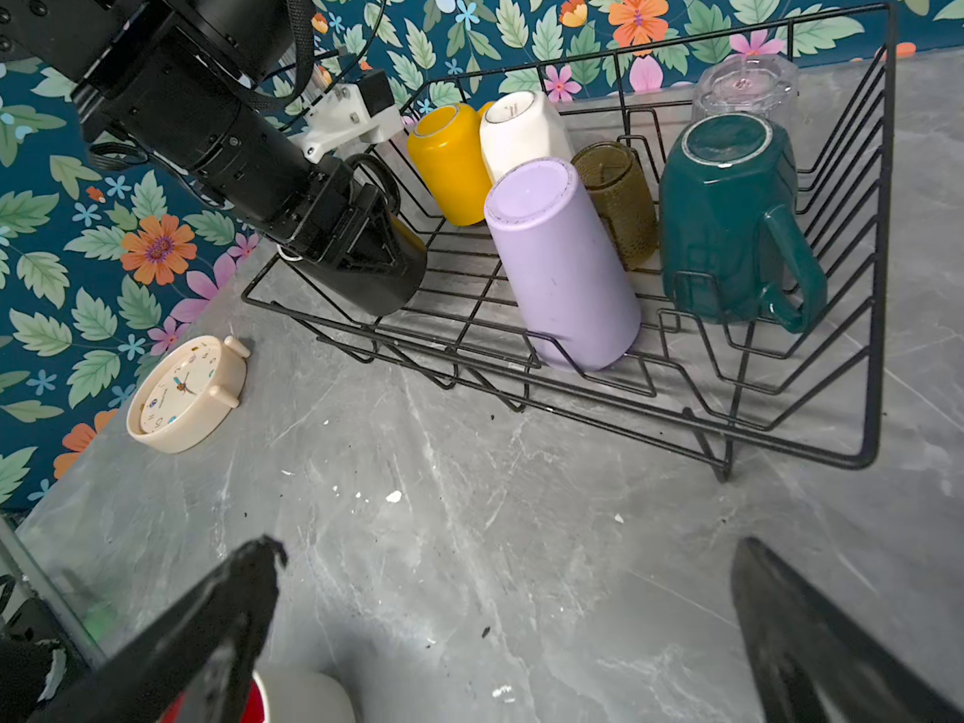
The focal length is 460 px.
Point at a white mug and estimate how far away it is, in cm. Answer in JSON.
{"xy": [524, 134], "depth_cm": 37.3}
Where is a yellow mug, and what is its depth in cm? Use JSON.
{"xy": [447, 134], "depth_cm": 44.4}
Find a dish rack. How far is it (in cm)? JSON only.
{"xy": [711, 388], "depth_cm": 32.5}
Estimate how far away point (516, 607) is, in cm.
28.8
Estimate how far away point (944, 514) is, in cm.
23.8
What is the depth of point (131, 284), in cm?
67.6
